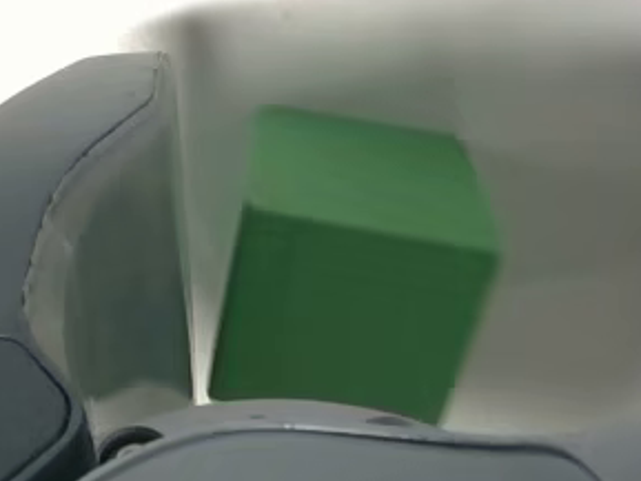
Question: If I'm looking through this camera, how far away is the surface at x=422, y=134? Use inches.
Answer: about 6.5 in

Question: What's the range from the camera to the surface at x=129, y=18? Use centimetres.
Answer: about 15.5 cm

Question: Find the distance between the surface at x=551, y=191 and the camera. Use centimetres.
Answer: about 17.7 cm

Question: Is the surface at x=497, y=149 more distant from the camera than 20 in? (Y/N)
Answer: N

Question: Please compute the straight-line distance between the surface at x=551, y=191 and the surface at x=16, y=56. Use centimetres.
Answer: about 10.7 cm

